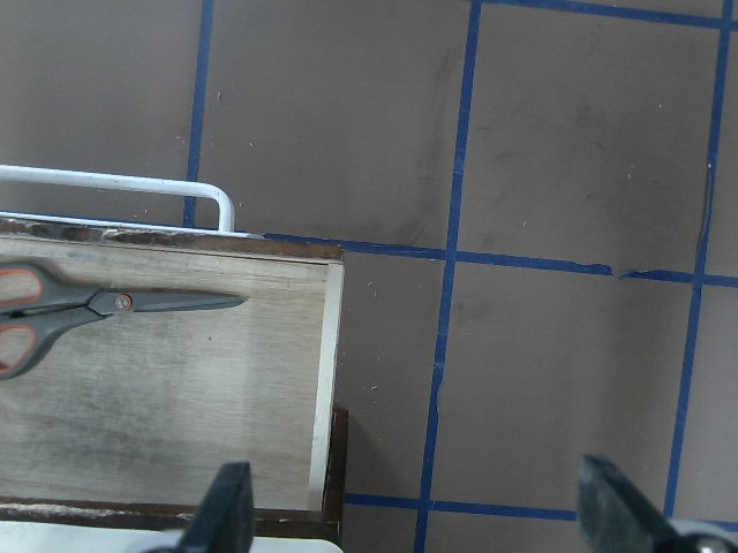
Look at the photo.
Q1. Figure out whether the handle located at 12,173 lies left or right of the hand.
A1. left

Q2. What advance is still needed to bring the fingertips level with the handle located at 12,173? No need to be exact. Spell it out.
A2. eighteen centimetres

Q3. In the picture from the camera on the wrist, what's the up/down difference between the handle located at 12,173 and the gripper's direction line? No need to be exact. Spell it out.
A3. up by eleven centimetres

